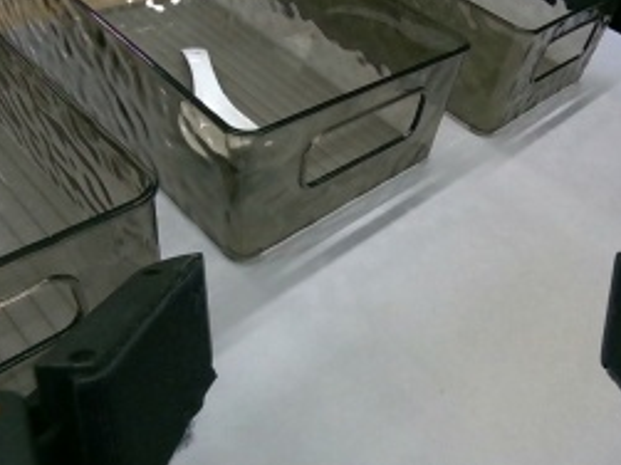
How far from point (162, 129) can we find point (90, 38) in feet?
0.197

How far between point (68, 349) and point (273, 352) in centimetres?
16.4

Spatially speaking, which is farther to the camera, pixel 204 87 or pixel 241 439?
pixel 204 87

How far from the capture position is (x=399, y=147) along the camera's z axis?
0.957ft

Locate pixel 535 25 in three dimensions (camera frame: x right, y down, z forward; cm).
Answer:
(19.1, -17.6, 44.1)

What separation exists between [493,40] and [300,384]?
231 mm

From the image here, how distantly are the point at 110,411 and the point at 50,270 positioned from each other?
11.4 centimetres

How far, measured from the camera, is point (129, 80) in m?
0.253

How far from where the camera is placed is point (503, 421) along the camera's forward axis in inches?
8.44

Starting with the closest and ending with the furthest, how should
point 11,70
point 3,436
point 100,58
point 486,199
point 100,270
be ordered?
1. point 3,436
2. point 100,270
3. point 11,70
4. point 100,58
5. point 486,199

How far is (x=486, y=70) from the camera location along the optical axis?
1.078 ft

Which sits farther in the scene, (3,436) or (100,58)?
(100,58)

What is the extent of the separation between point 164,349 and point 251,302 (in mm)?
165

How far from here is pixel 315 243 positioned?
0.273 meters

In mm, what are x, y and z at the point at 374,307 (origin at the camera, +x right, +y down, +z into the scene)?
(30, 35, 249)

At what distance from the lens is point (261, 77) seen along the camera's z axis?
371mm

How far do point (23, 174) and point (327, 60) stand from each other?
0.649 ft

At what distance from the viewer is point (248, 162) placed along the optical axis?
0.213m

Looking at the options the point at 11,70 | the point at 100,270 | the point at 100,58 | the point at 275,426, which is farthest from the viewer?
the point at 100,58

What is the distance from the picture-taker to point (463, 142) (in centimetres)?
34.8

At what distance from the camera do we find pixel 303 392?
0.216 m

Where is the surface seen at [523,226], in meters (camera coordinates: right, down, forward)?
(0.123, -0.004, 0.299)

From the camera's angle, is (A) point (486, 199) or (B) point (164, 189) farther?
(A) point (486, 199)
